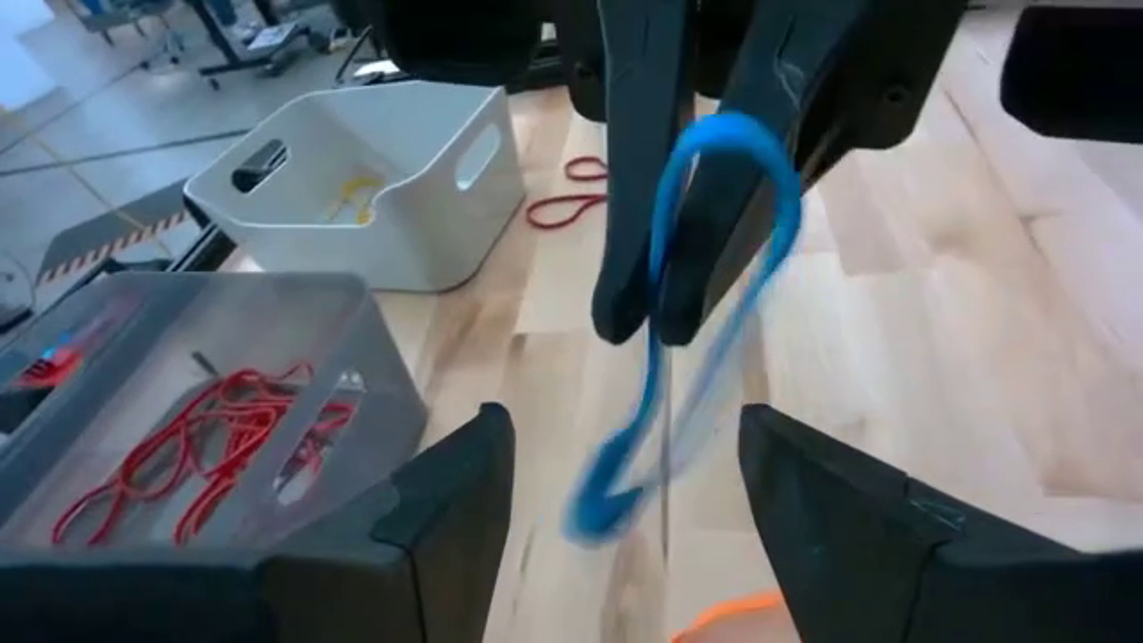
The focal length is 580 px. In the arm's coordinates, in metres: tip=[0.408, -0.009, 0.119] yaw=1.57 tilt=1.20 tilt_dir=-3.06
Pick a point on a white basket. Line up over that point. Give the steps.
White basket: pixel (418, 134)
Going straight down, the gripper lands at: (629, 427)
Error right in the image ≈ -0.147 m
Error up in the image ≈ 0.356 m
Image right, in the arm's axes = (cos(yaw), sin(yaw)) = (cos(1.57), sin(1.57)) = (0.001, 1.000)
Image up, in the arm's axes = (-sin(yaw), cos(yaw)) = (-1.000, 0.001)
Move = error right × image right + error up × image up = -0.147 × (0.001, 1.000) + 0.356 × (-1.000, 0.001) = (-0.356, -0.147) m
Goal = tip + move = (0.408, -0.009) + (-0.356, -0.147) = (0.052, -0.156) m
Distance to move = √((-0.356)² + (-0.147)²) = 0.385 m
Lined up already (within 0.02 m)? 0.385 ≥ 0.02, so no
